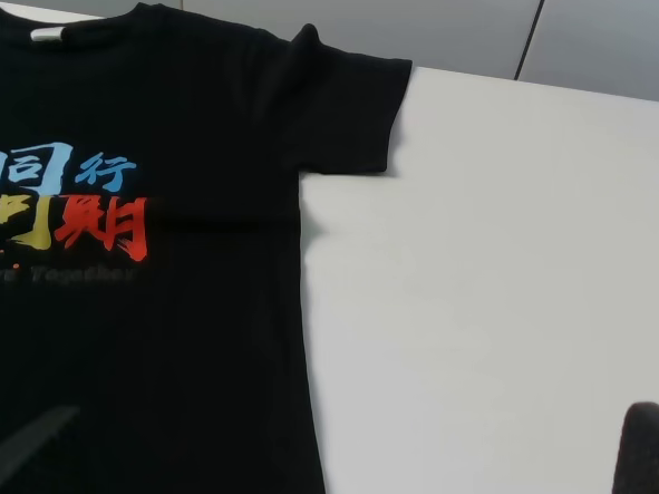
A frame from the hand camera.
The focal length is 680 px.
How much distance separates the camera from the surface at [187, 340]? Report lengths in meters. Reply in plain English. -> In this image, the depth of the surface at [187, 340] is roughly 0.423 metres.
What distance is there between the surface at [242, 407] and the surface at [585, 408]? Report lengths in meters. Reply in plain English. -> The 3D distance between the surface at [242, 407] and the surface at [585, 408] comes to 0.209 metres.
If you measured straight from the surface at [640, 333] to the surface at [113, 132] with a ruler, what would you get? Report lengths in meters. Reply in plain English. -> A straight line from the surface at [640, 333] to the surface at [113, 132] would be 0.419 metres long.
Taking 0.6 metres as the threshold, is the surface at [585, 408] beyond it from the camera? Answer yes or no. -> No.
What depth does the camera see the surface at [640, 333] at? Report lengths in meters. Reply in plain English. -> From the lens, the surface at [640, 333] is about 0.461 metres away.
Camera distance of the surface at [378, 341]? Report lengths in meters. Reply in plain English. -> In this image, the depth of the surface at [378, 341] is roughly 0.437 metres.
